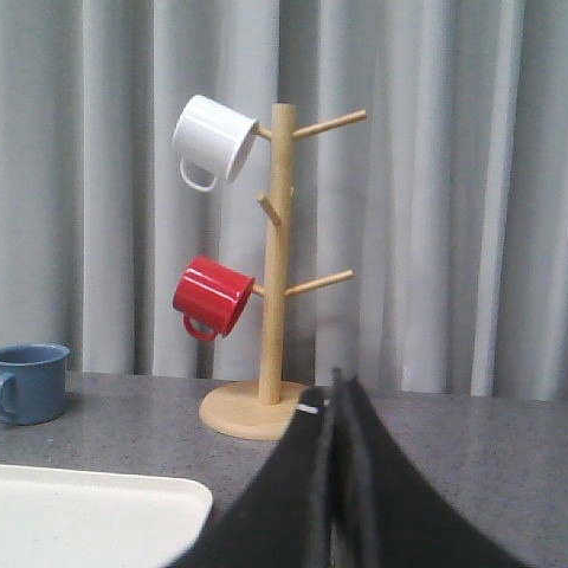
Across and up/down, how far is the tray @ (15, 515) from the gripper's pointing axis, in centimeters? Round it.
left by 24, down by 26
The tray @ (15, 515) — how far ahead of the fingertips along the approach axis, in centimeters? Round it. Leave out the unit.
25
